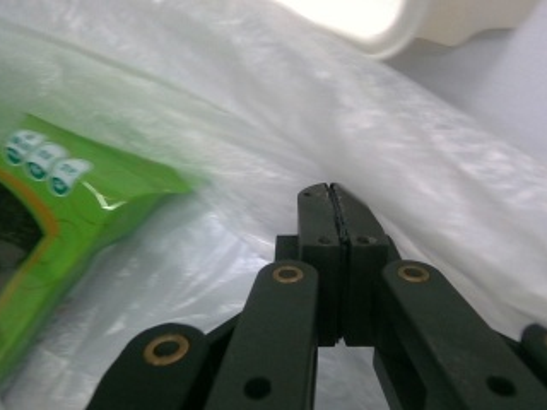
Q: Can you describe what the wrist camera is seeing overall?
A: A black gripper with its fingers closed points into the scene over crinkled, see-through plastic. A shiny green packet lies on the left, partly out of view, and part of a pale object with a rounded edge shows at the top.
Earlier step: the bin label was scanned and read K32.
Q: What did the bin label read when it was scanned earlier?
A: The bin label read K32.
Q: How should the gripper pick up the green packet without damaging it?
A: Pinch it gently by its sealed edge so the contents aren't crushed.
Q: Which lies at the greater depth: the spot at pixel x=387, y=366 or the spot at pixel x=53, y=195?
A: the spot at pixel x=53, y=195
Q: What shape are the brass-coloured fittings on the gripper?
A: They are round rings.
Q: How far is it from the spot at pixel x=74, y=368 over to the bag at x=476, y=197? Give it in mm. No need to be exact.
A: 125 millimetres
